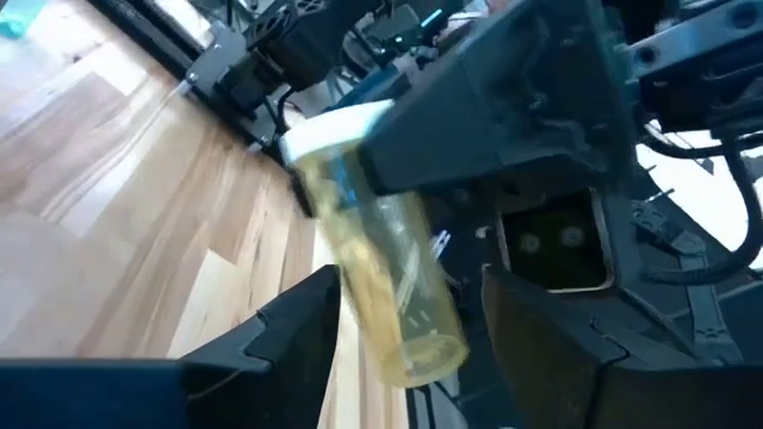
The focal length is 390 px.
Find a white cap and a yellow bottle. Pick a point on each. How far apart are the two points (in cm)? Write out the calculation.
White cap: at (342, 125), depth ≈ 10.2 cm
Yellow bottle: at (374, 227), depth ≈ 10.6 cm
Offset across the image ≈ 2.8 cm
Depth offset = 10.6 - 10.2 = 0.4 cm
Distance = √(offset across the image² + depth offset²) = √(2.8² + 0.4²) = 2.8 cm
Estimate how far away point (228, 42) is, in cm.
54.0
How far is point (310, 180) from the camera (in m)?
0.10
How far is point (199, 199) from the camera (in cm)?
38.7
